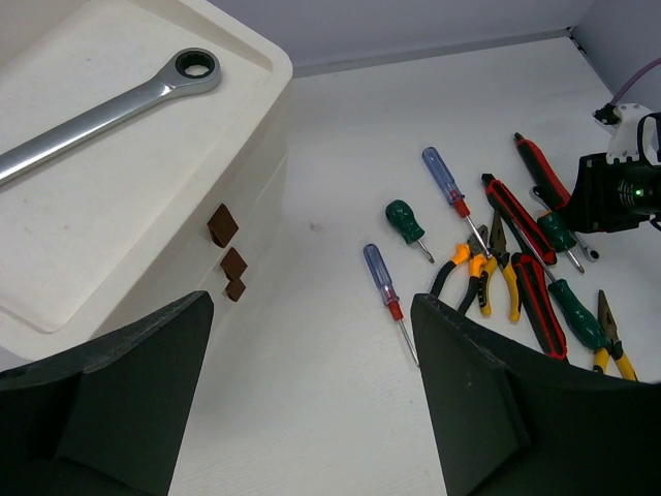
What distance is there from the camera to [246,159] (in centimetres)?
29.0

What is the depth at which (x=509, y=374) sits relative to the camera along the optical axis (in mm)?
74

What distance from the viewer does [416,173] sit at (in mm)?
592

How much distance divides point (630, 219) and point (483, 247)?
17.4cm

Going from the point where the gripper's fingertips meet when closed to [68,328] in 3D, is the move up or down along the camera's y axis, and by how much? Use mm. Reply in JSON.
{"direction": "down", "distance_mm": 22}

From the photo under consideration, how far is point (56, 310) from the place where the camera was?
0.225 m

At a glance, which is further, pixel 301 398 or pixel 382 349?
pixel 382 349

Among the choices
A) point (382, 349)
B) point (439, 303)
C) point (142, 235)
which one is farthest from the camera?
point (382, 349)

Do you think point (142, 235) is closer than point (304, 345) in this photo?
Yes

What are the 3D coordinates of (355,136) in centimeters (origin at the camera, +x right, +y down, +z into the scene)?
(4.4, -17.6, 60.3)

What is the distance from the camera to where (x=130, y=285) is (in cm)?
23.1

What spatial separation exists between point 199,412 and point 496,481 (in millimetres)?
410

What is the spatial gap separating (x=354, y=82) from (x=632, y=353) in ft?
1.821

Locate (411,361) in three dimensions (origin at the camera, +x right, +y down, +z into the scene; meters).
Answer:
(0.102, 0.127, 0.483)

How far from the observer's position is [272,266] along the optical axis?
506 mm

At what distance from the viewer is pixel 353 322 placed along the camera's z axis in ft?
1.613

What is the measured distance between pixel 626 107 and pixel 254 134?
1.480 feet

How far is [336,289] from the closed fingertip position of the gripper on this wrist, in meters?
0.357

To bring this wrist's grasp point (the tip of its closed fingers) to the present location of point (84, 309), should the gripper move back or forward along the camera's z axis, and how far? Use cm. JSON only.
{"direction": "forward", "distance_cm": 6.9}

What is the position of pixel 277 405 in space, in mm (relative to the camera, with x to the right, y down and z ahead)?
(-54, 166, 444)

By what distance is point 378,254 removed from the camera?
0.516 m

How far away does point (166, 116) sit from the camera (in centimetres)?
28.5

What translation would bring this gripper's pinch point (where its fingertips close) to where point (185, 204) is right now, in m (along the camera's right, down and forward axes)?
(-0.083, -0.049, 0.104)

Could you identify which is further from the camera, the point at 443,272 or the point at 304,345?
the point at 443,272

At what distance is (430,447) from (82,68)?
1.586 feet

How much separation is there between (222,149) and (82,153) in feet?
0.302

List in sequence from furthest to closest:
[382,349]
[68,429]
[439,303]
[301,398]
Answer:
[382,349] → [301,398] → [439,303] → [68,429]
